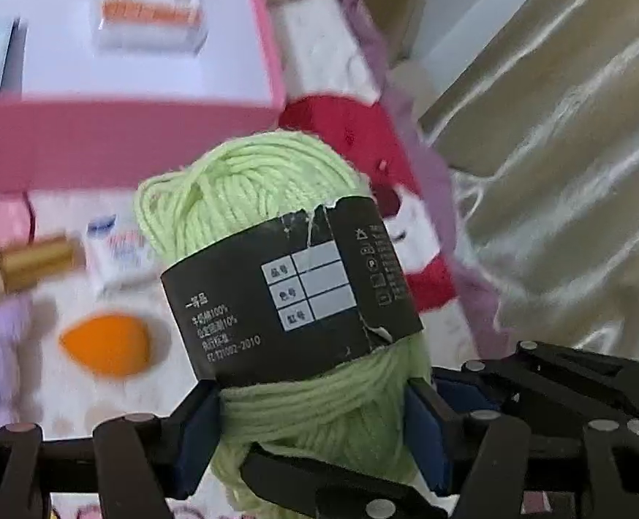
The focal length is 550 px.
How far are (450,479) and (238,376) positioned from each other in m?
0.061

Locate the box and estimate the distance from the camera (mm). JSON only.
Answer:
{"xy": [38, 143], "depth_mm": 268}

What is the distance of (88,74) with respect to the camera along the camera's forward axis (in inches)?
14.54

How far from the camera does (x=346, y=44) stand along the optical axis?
1.692 ft

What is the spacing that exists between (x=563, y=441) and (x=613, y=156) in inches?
26.58

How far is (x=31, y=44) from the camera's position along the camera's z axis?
0.352m

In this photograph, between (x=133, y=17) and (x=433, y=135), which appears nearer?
(x=133, y=17)

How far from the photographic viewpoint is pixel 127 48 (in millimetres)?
386

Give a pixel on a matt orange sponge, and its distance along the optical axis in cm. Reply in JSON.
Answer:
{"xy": [112, 347], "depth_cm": 28.6}

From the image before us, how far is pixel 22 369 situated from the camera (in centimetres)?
27.9

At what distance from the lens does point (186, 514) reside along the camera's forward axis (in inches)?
11.46

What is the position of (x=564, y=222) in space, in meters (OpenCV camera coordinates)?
(0.345, -0.053, 0.716)

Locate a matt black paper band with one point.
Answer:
(294,296)

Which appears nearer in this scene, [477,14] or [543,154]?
[543,154]

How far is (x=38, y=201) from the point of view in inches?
12.72

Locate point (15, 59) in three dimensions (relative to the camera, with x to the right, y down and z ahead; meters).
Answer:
(-0.226, -0.151, 0.343)

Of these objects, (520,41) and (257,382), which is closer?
(257,382)

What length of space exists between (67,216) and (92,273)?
0.148 ft

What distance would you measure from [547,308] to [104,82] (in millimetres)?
666

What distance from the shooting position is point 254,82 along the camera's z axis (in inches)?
13.38
